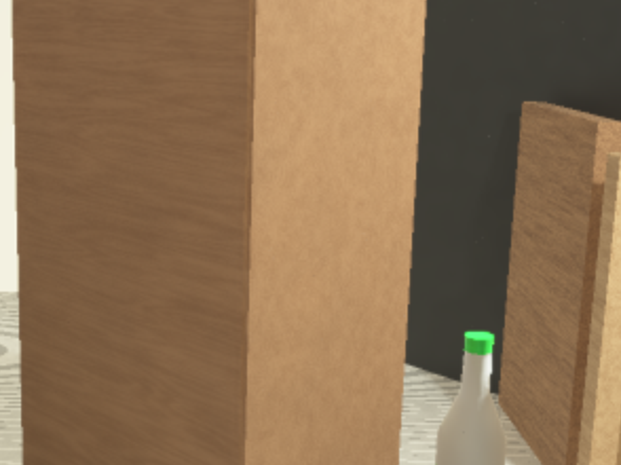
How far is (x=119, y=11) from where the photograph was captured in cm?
83.0

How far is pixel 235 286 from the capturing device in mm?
777

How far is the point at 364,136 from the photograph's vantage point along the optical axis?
2.766 feet

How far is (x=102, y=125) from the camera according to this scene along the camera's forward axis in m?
0.86

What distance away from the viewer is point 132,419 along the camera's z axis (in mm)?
887

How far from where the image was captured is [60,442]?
0.97 metres
